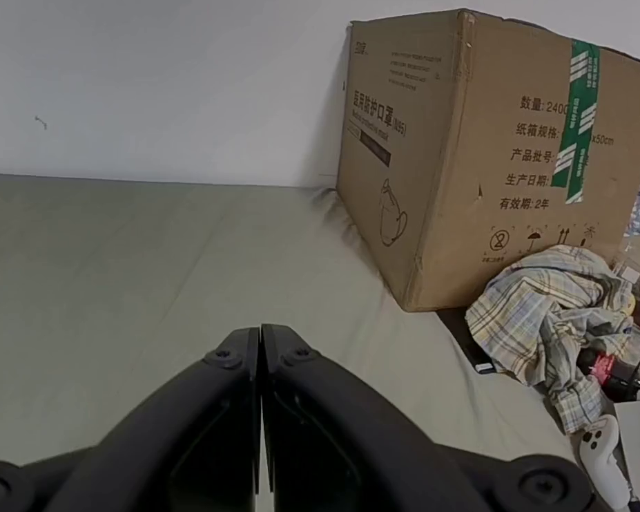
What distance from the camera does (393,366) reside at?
1.851ft

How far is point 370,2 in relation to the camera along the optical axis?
0.930 meters

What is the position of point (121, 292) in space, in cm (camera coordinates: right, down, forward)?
(-33.0, 7.5, 61.0)

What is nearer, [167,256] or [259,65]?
[167,256]

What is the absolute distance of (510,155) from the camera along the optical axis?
563 millimetres

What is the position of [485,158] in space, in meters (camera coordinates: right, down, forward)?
(0.256, -0.136, 0.558)

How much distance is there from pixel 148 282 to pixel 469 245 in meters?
0.552

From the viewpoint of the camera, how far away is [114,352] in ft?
1.634

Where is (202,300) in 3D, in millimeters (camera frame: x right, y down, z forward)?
(-192, 79, 636)

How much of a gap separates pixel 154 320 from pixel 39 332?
18.3cm

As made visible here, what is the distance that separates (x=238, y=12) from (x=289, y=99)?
0.942 ft

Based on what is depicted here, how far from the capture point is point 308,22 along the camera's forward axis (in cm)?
93.3

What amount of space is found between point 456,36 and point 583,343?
509 millimetres

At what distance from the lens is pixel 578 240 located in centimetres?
68.8

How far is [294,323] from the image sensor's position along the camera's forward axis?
24.52 inches

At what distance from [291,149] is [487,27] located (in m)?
0.736

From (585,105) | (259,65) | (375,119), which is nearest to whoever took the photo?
(585,105)

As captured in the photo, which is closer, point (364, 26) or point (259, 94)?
point (364, 26)

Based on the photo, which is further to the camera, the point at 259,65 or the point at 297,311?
the point at 259,65

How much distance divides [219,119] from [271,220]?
1.146ft

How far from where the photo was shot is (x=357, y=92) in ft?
3.098

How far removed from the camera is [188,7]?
847mm

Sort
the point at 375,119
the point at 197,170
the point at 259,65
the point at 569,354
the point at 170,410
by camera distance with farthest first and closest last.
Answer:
the point at 197,170, the point at 259,65, the point at 375,119, the point at 569,354, the point at 170,410
